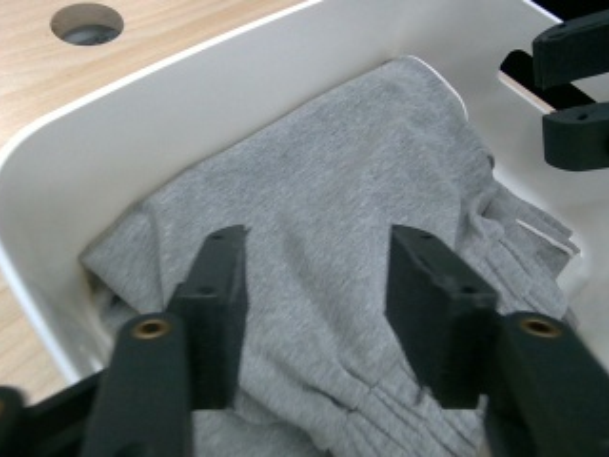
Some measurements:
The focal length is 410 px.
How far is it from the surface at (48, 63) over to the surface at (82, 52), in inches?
1.0 in
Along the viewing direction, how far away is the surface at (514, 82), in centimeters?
26.2 cm
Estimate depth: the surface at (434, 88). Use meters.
0.248 m
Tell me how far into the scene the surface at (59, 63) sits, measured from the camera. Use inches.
10.6 in
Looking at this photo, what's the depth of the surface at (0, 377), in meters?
0.173 m
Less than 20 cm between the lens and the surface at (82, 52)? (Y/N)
N
